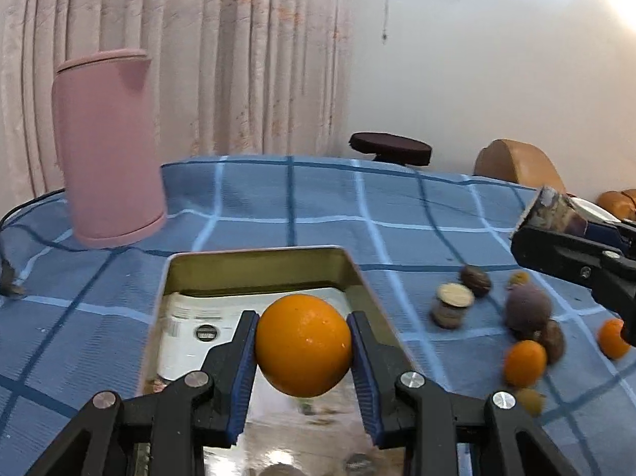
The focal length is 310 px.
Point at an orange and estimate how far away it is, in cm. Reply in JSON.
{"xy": [301, 337], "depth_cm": 9.4}
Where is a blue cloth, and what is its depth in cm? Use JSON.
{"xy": [69, 342], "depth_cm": 18.9}
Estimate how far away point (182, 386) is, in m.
0.072
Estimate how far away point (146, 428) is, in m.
0.061
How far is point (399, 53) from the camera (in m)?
2.166
